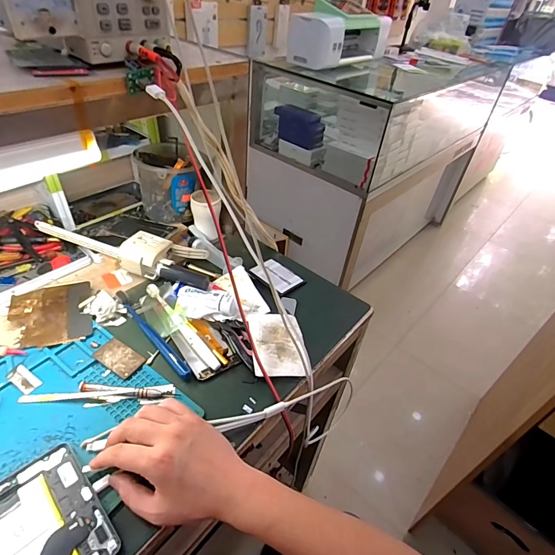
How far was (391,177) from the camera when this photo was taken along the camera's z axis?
1267mm

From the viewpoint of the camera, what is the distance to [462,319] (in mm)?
1749

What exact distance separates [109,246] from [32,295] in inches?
5.06

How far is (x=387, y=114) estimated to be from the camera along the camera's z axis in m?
1.052

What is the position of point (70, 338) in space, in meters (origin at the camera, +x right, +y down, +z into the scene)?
(-0.279, 0.083, 0.484)

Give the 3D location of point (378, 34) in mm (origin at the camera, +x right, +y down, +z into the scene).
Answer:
(369, -888, 1314)

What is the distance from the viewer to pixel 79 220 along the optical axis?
710 millimetres

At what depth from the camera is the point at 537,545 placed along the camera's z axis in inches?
32.79

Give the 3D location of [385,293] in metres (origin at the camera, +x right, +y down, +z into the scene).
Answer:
(0.575, 0.085, 1.910)

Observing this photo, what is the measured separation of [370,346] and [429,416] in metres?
0.393

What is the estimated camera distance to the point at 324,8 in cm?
116.8

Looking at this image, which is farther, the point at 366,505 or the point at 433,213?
the point at 433,213

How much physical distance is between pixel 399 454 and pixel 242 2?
6.586 feet

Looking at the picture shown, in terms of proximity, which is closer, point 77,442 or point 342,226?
point 77,442

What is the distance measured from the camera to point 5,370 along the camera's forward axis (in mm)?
443

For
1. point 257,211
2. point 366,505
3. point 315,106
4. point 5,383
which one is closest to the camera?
point 5,383

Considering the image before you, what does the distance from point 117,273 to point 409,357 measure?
1234 mm

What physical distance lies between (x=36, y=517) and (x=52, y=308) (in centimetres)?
27.6

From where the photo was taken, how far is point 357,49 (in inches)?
53.32

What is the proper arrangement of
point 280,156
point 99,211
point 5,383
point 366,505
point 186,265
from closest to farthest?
1. point 5,383
2. point 186,265
3. point 99,211
4. point 366,505
5. point 280,156

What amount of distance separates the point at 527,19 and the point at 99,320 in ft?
9.066

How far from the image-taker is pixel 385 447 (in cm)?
133.2

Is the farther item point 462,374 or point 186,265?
point 462,374
